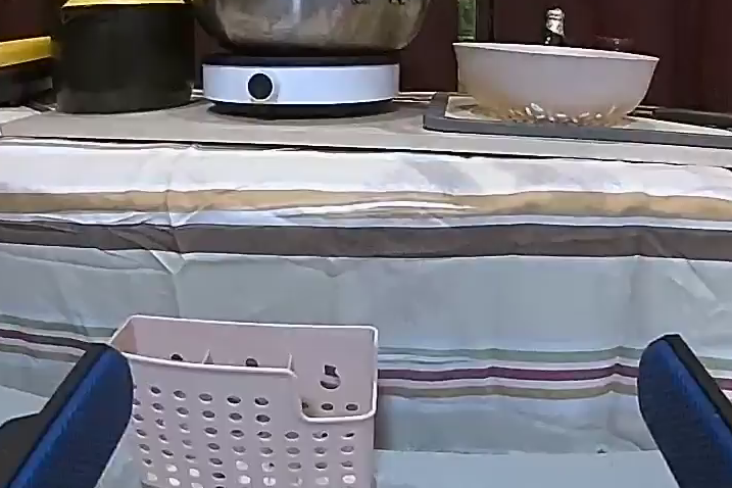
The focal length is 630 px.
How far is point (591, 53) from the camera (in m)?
0.59
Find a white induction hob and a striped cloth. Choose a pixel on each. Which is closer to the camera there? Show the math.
White induction hob: at (238, 83), depth ≈ 69.3 cm
Striped cloth: at (517, 290), depth ≈ 56.6 cm
Compare the depths: 56.6 < 69.3
Closer to the camera: striped cloth
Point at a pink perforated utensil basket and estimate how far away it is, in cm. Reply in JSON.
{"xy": [250, 424], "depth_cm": 39.3}
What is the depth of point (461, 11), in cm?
93.4
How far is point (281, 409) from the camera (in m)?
0.39
